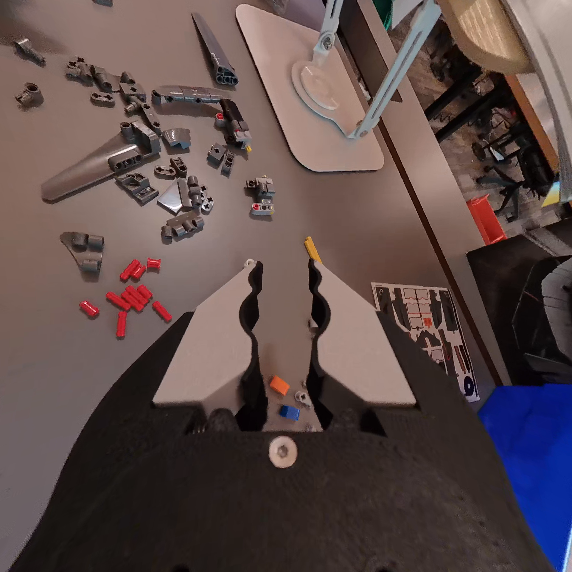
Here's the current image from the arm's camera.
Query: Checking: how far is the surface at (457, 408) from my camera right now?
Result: 6.2 cm
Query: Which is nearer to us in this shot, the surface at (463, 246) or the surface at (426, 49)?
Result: The surface at (463, 246)
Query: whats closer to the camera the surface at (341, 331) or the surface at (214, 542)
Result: The surface at (214, 542)
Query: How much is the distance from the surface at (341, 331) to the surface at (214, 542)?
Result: 6.1 cm
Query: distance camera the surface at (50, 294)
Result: 14.3 cm
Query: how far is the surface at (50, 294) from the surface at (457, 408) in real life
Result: 20.4 cm
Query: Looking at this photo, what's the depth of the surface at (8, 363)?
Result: 12.8 cm
